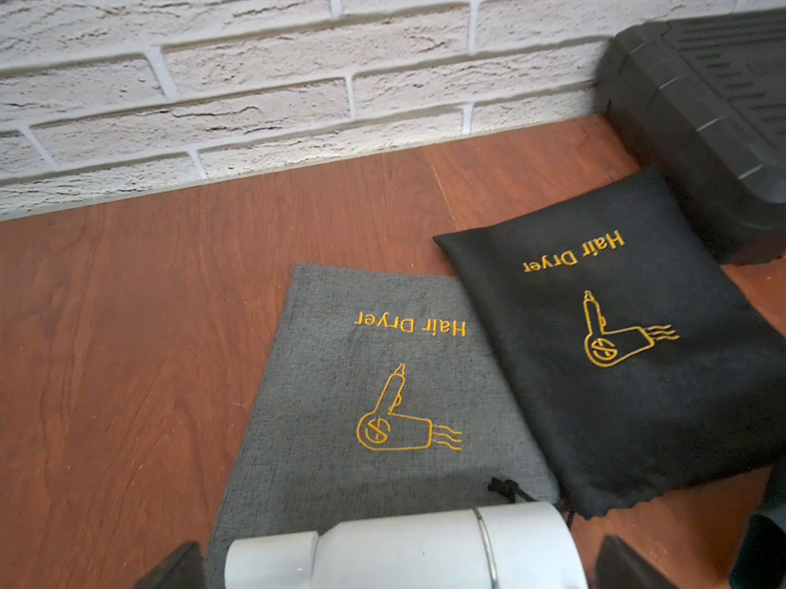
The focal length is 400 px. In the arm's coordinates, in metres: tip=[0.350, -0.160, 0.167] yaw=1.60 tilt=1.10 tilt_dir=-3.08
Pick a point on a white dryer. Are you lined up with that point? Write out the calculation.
White dryer: pixel (428, 586)
Spot straight below the gripper: (415, 587)
Gap right in the picture ≈ 0.006 m
Gap up in the picture ≈ 0.000 m
Picture right, in the arm's axes = (cos(yaw), sin(yaw)) = (cos(1.60), sin(1.60)) = (-0.029, 1.000)
Picture up, in the arm's axes = (-sin(yaw), cos(yaw)) = (-1.000, -0.029)
Move = gap right * picture right + gap up * picture up = 0.006 * (-0.029, 1.000) + 0.000 * (-1.000, -0.029) = (0.000, 0.006) m
Target = tip + move = (0.350, -0.160) + (0.000, 0.006) = (0.350, -0.154) m
Distance to move = sqrt(0.000^2 + 0.006^2) = 0.006 m
Lined up (within 0.02 m)? 0.006 < 0.02, so yes
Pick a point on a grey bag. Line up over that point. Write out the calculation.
Grey bag: pixel (367, 391)
Spot straight below the gripper: (415, 587)
Gap right in the picture ≈ -0.035 m
Gap up in the picture ≈ 0.119 m
Picture right, in the arm's axes = (cos(yaw), sin(yaw)) = (cos(1.60), sin(1.60)) = (-0.029, 1.000)
Picture up, in the arm's axes = (-sin(yaw), cos(yaw)) = (-1.000, -0.029)
Move = gap right * picture right + gap up * picture up = -0.035 * (-0.029, 1.000) + 0.119 * (-1.000, -0.029) = (-0.118, -0.038) m
Target = tip + move = (0.350, -0.160) + (-0.118, -0.038) = (0.232, -0.198) m
Distance to move = sqrt((-0.118)^2 + (-0.038)^2) = 0.124 m
Lined up before moving (within 0.02 m)? 0.124 >= 0.02, so no
